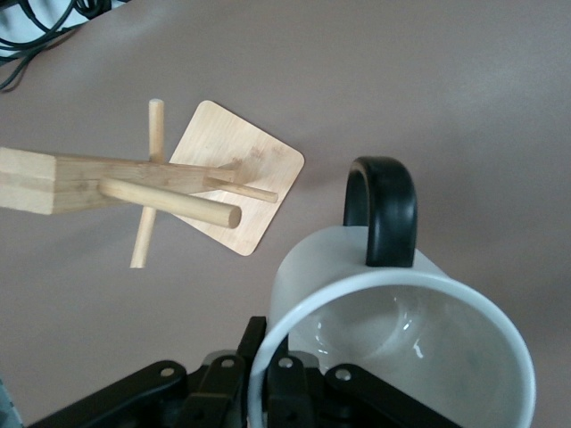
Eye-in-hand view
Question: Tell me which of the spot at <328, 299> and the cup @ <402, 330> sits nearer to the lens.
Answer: The nearer one is the spot at <328, 299>.

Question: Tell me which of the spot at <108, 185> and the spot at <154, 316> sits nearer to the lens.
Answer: The nearer one is the spot at <108, 185>.

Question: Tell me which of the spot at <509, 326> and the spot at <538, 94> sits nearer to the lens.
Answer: The nearer one is the spot at <509, 326>.

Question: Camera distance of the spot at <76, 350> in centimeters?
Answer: The spot at <76, 350> sits about 52.5 cm away.

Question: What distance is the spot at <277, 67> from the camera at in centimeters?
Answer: Approximately 45.7 cm.

